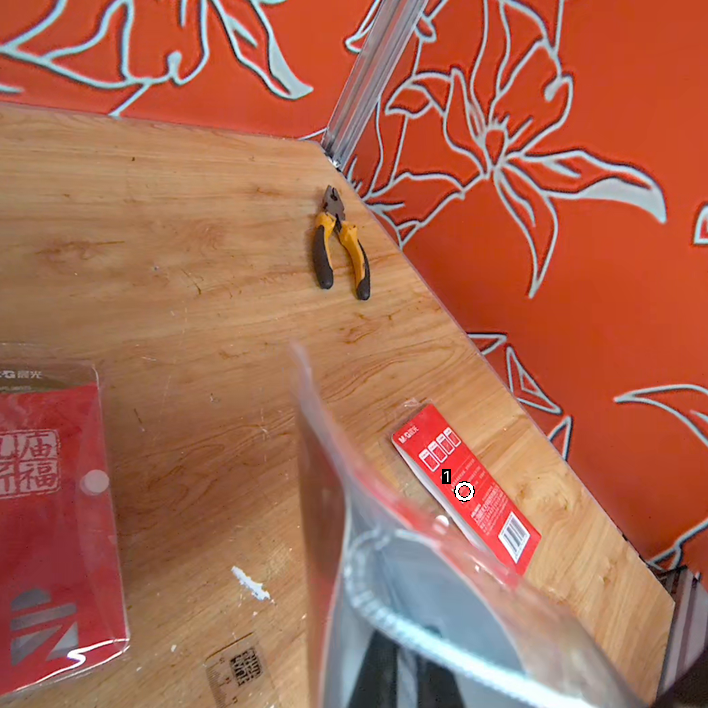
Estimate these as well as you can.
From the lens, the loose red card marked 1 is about 40.9 centimeters away.
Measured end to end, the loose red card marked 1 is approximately 16.5 centimeters.
